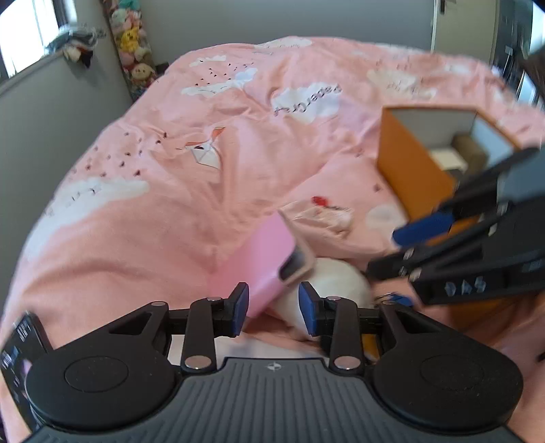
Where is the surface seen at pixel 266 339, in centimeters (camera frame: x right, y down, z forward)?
(-0.5, 9.2, 19.6)

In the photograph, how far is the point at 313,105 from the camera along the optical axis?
504mm

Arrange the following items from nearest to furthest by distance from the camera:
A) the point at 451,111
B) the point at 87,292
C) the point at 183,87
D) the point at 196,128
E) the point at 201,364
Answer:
the point at 201,364, the point at 87,292, the point at 451,111, the point at 196,128, the point at 183,87

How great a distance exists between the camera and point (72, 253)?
0.557ft

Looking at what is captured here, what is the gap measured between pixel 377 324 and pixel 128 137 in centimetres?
52.3

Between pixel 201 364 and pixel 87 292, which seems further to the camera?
pixel 87 292

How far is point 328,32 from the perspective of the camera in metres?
1.514

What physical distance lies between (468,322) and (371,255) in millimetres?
144

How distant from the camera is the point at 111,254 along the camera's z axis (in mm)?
188

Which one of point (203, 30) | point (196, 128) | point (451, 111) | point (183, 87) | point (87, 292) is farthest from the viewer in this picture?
point (203, 30)

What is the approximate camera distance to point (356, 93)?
0.470 m

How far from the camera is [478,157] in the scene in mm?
319

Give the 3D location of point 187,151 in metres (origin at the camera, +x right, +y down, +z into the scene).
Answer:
(-0.143, -0.127, 0.395)

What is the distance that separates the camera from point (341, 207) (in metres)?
0.317

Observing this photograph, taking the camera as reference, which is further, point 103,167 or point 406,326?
point 103,167

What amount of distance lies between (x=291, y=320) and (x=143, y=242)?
0.153 metres

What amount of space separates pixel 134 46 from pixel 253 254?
207.2 cm

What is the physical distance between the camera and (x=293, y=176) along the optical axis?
1.236ft

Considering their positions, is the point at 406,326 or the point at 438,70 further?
the point at 438,70

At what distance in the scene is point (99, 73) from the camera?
1248 mm

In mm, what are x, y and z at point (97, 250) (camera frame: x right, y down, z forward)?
(-152, 19, 182)

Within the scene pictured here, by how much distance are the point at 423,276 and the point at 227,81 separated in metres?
0.756

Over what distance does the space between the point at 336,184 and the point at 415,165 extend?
0.115m
